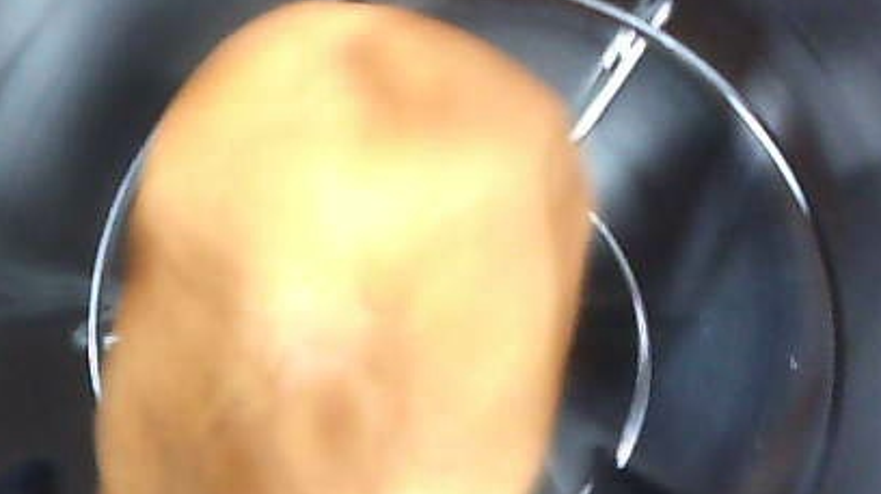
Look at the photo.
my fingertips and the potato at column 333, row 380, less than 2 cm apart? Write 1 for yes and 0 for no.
0
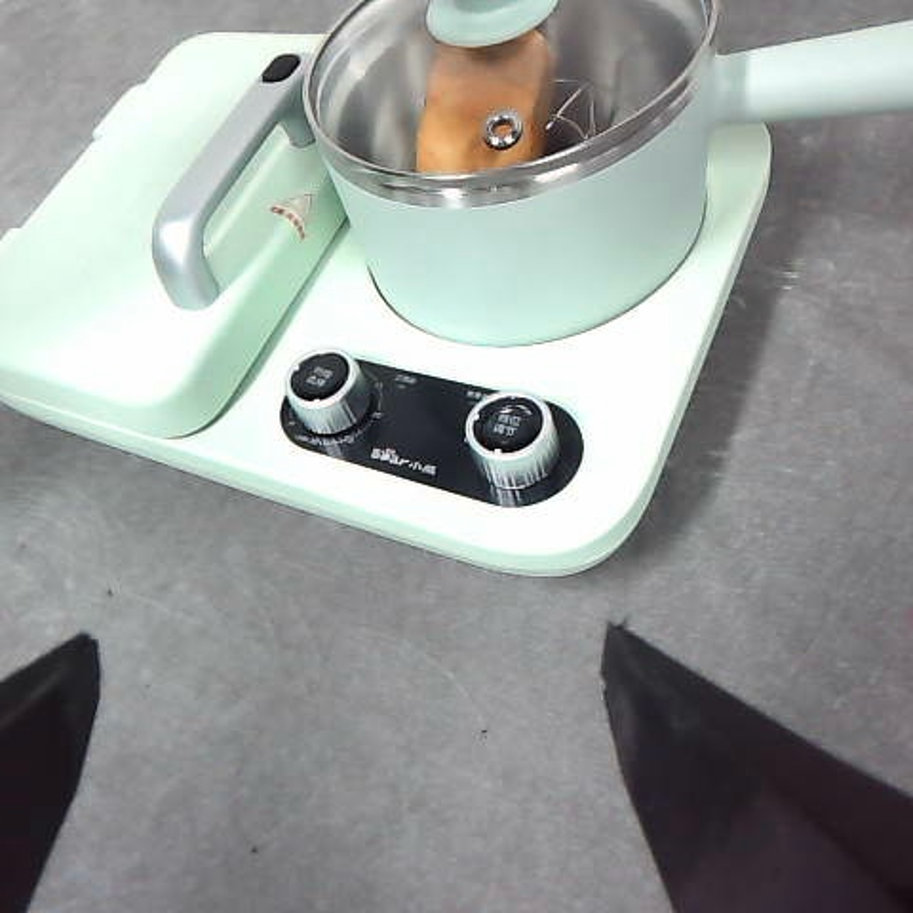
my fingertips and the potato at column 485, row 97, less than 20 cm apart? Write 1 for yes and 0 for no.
0
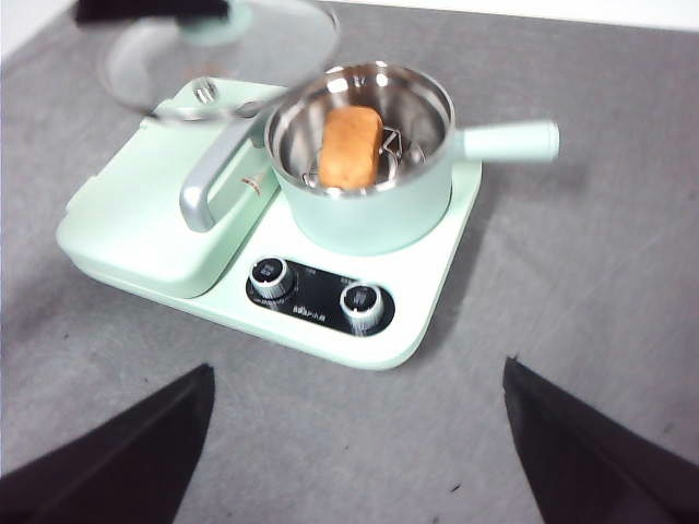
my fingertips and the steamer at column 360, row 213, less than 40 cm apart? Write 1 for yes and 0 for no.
1
